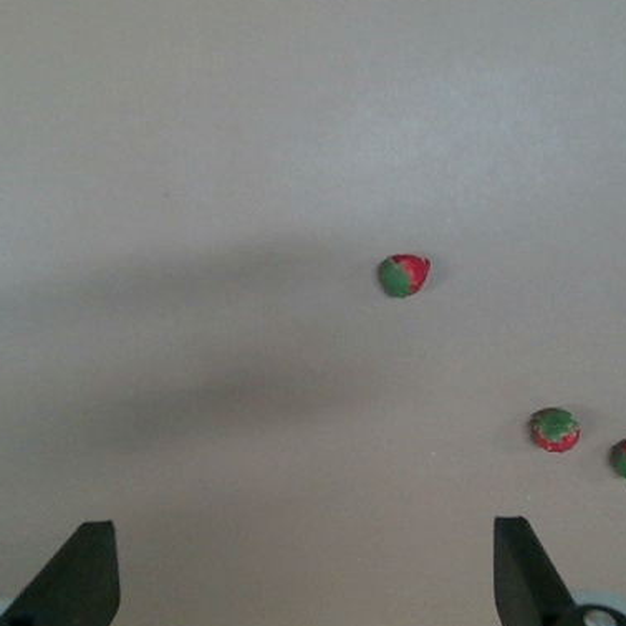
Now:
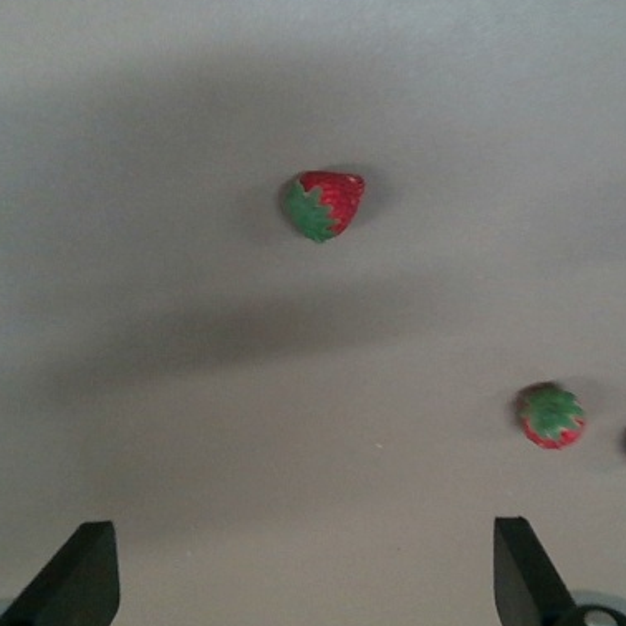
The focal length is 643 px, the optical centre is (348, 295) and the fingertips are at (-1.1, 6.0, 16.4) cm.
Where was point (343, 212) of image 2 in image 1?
[419, 278]
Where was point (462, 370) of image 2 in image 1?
[492, 396]
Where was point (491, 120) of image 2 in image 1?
[514, 225]
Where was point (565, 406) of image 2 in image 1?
[565, 419]
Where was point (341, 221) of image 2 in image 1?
[418, 283]
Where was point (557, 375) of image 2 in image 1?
[560, 403]
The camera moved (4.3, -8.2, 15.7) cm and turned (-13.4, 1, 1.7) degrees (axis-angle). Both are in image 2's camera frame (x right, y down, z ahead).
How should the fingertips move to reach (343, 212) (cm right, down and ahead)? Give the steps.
Same point in image 1: (419, 278)
Lens distortion: small
With the camera's turn undone = (419, 278) rotated by (13.4, -1, -1.7) degrees = (407, 122)
Shift in y = 122 - 212 = -90 px
Pixels from centre = 122 - 295 = -173 px
Depth = (focal length · move down - pixels from centre · move ahead) / shift = (643 · (-8.2) - (-173) · 15.7) / (-90) = (-5272.6 - (-2716.1)) / (-90) = -2556.5 / (-90) = 28.4 cm
Right of the camera = (x - centre x) · depth / focal length = (343 - 348) · 28.4 / 643 = -0.2 cm
Down from the camera = (y - centre y) · depth / focal length = (212 - 295) · 28.4 / 643 = -3.7 cm
From the fingertips = (right, down, depth) - fingertips = (-0.2, -3.7, 28.4) - (-1.1, 6.0, 16.4) = (0.9, -9.7, 12.0) cm
Between the fingers? no
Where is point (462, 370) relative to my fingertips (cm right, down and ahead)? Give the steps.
Same point in image 1: (492, 396)
Lens distortion: small
With the camera's turn undone = (492, 396) rotated by (13.4, -1, -1.7) degrees = (480, 241)
Shift in y = 241 - 370 = -129 px
Pixels from centre = 241 - 295 = -54 px
Depth = (focal length · move down - pixels from centre · move ahead) / shift = (643 · (-8.2) - (-54) · 15.7) / (-129) = (-5272.6 - (-847.8)) / (-129) = -4424.8 / (-129) = 34.3 cm
Right of the camera = (x - centre x) · depth / focal length = (462 - 348) · 34.3 / 643 = 6.1 cm
Down from the camera = (y - centre y) · depth / focal length = (370 - 295) · 34.3 / 643 = 4.0 cm
From the fingertips = (right, down, depth) - fingertips = (6.1, 4.0, 34.3) - (-1.1, 6.0, 16.4) = (7.2, -2.0, 17.9) cm
Between the fingers? no
